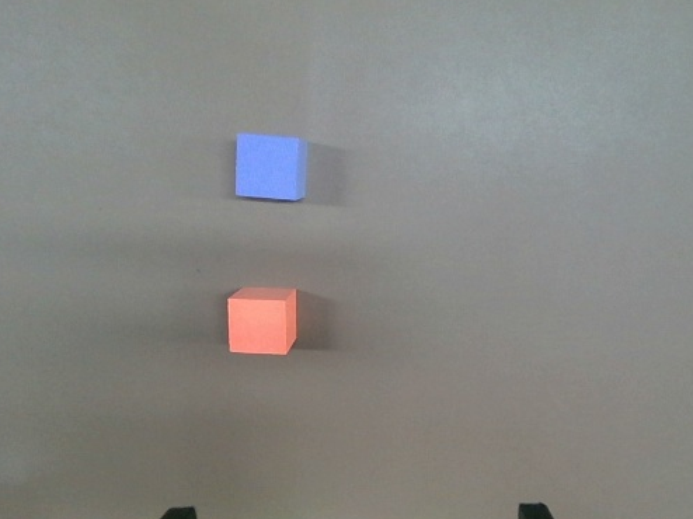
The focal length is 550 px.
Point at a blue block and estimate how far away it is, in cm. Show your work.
Location: (271, 163)
Edges: (236, 165), (304, 169)
Size in pixels = sqrt((304 - 236)**2 + (169 - 165)**2) = 68 px
Real size ~ 6.7 cm
Depth = focal length * real size / size in pixels = 550 * 6.7 / 68 = 54.2 cm
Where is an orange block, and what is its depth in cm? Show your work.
Location: (261, 313)
Edges: (262, 288), (262, 352)
Size in pixels = 352 - 288 = 64 px
Real size ~ 7.1 cm
Depth = focal length * real size / size in pixels = 550 * 7.1 / 64 = 61.0 cm
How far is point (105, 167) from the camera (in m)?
0.592
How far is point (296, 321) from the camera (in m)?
0.638
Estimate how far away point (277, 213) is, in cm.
60.5
